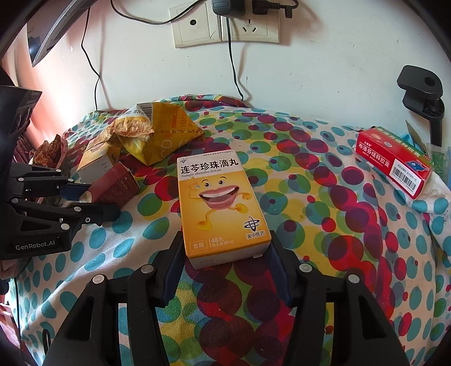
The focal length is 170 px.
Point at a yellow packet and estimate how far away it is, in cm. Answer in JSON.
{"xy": [151, 131], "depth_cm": 12.6}
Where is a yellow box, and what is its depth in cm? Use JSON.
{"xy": [224, 226], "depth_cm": 10.3}
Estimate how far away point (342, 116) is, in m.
0.219
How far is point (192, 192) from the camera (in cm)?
11.9
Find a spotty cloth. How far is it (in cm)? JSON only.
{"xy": [331, 209], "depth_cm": 13.6}
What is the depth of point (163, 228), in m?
0.135
